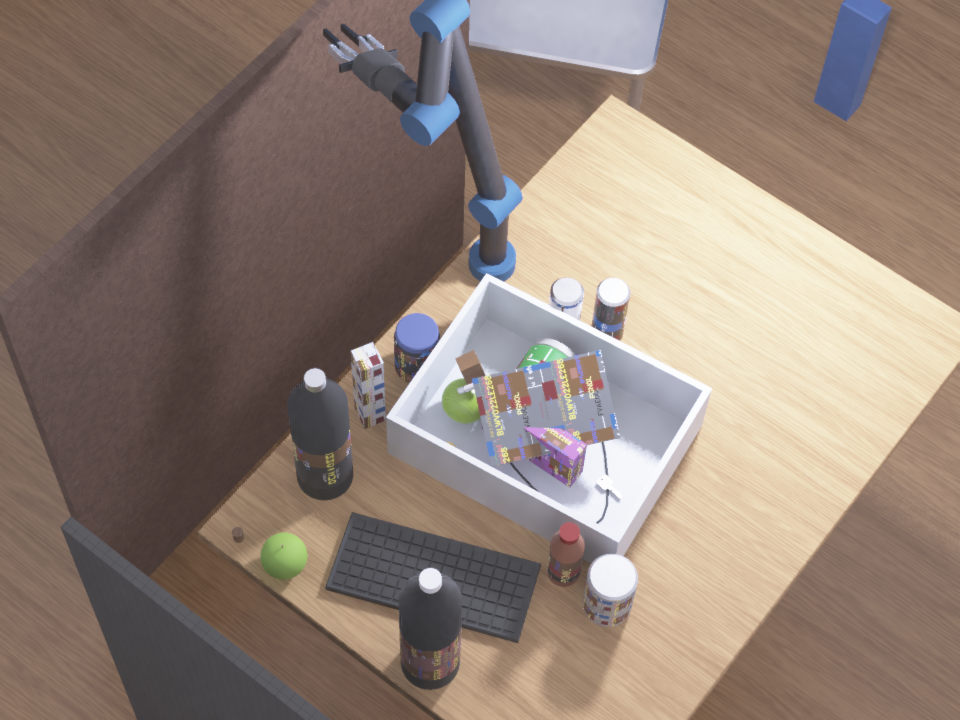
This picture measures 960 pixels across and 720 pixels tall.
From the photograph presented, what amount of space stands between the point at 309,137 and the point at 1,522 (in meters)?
1.122

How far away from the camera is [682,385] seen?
117.02 inches

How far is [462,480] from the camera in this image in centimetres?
294.9

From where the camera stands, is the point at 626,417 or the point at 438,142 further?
the point at 438,142

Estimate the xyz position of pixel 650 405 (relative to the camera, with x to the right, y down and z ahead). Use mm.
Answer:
(271, 72, 3069)

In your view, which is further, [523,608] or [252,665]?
[523,608]

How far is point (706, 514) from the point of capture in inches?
117.33

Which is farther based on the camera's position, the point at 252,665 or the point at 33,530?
the point at 33,530

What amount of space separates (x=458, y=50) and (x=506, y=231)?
0.399 meters

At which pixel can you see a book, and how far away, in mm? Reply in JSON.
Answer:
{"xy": [545, 404], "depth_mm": 2936}

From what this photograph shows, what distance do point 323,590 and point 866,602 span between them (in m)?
1.338

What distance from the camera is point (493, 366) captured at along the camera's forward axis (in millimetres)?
3097

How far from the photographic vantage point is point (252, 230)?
3276 mm

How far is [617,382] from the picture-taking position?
307.5 cm

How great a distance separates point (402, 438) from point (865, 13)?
169.4 centimetres

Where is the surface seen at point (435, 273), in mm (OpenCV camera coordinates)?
(-95, -186, 4137)

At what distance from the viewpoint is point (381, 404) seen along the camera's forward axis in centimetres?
299.4

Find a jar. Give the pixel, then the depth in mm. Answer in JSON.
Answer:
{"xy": [414, 344], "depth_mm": 2987}

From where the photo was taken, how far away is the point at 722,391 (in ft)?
10.131
